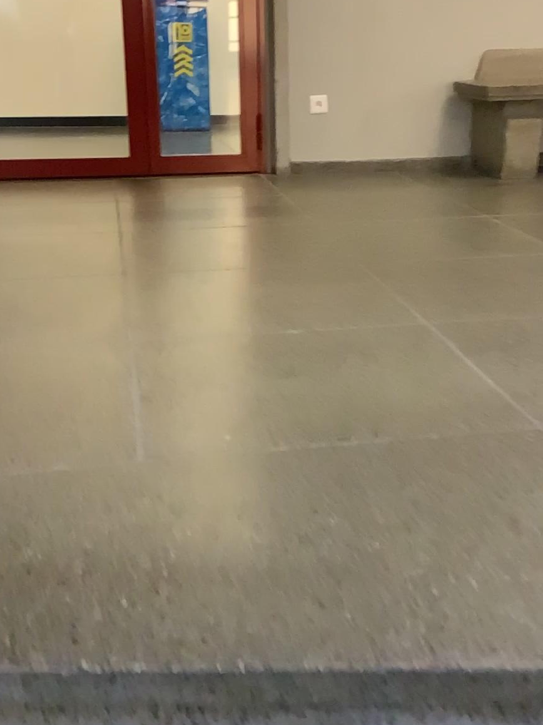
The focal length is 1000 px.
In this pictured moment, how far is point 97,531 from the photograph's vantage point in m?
1.47

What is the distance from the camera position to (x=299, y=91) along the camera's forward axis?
4815 mm

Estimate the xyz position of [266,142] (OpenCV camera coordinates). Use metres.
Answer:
(-0.02, -1.08, 4.84)

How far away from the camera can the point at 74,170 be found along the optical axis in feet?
15.9

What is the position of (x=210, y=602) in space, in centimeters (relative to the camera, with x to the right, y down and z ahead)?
(-8, 30, 129)

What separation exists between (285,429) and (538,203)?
250 cm

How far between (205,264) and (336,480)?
1.52m

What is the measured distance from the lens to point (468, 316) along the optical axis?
8.16 feet

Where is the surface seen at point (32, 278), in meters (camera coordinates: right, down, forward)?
(-0.69, -0.24, 2.92)

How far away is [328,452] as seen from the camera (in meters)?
1.72

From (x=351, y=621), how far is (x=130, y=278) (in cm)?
181

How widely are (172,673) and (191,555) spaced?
0.23 metres

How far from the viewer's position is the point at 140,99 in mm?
4827

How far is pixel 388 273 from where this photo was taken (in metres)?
2.90

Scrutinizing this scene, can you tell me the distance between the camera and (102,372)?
2.12 meters

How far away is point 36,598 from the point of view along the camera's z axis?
51.9 inches
